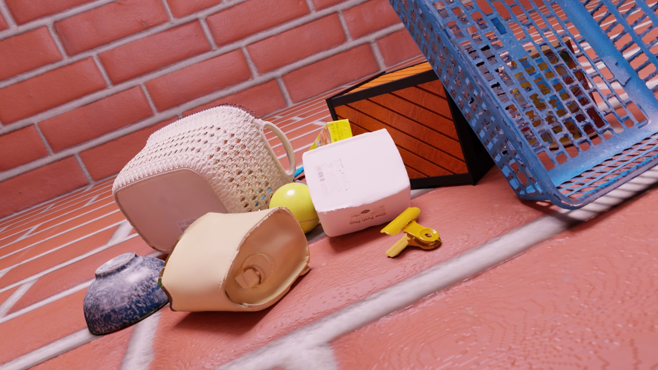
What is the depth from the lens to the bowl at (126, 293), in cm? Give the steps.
Edge pixels: (83, 300), (169, 300)
True size across the line of sight ≈ 10.1 cm
Size in pixels = 169 − 83 = 86 px
Focal length ≈ 470 px
Depth = focal length × true size ÷ size in pixels = 470 × 10.1 ÷ 86 = 55.2 cm
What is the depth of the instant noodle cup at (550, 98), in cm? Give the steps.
Edge pixels: (531, 49), (570, 145)
True size across the line of sight ≈ 12.5 cm
Size in pixels = √((570 − 531)² + (145 − 49)²) = 104 px
Depth = focal length × true size ÷ size in pixels = 470 × 12.5 ÷ 104 = 56.5 cm
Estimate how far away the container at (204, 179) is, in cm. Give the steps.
Edge pixels: (121, 211), (284, 134)
True size across the line of sight ≈ 26.1 cm
Size in pixels = √((284 − 121)² + (211 − 134)²) = 180 px
Depth = focal length × true size ÷ size in pixels = 470 × 26.1 ÷ 180 = 68.2 cm
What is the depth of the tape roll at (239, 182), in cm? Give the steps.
Edge pixels: (243, 152), (243, 212)
True size across the line of sight ≈ 10.7 cm
Size in pixels = 212 − 152 = 60 px
Depth = focal length × true size ÷ size in pixels = 470 × 10.7 ÷ 60 = 83.8 cm
